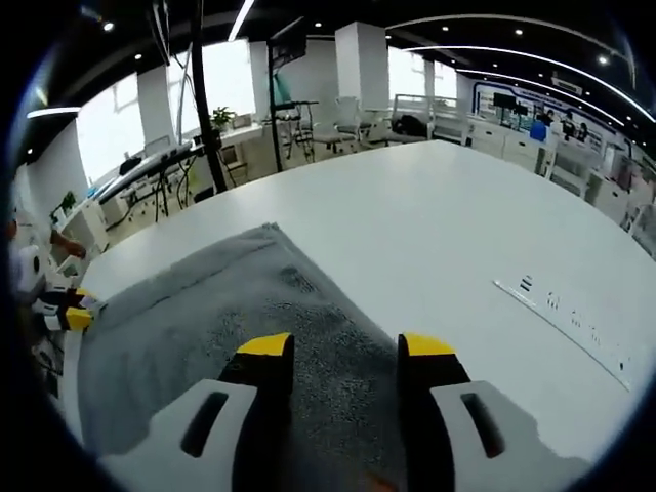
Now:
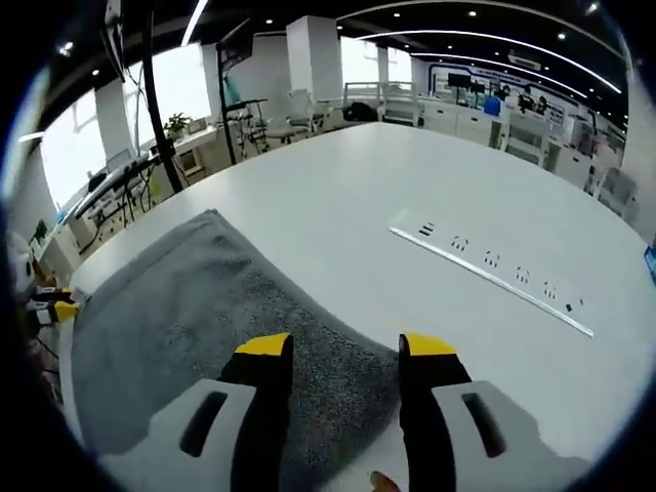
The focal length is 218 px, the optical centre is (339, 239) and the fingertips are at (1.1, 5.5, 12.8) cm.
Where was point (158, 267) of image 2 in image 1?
[197, 290]
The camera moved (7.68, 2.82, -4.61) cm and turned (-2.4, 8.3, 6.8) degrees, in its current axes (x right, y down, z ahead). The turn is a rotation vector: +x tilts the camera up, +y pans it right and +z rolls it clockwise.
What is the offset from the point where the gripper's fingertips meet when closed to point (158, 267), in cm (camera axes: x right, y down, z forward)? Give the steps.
Same point in image 1: (197, 290)
Lens distortion: too large to triangulate
Depth by eye: about 21.5 cm
Right of the camera: about -24.3 cm
Down from the camera: about 3.7 cm
Offset = (right, down, depth) - fingertips = (-24.3, 3.7, 21.5) - (1.1, 5.5, 12.8) = (-25.4, -1.8, 8.7) cm
Between the fingers? no
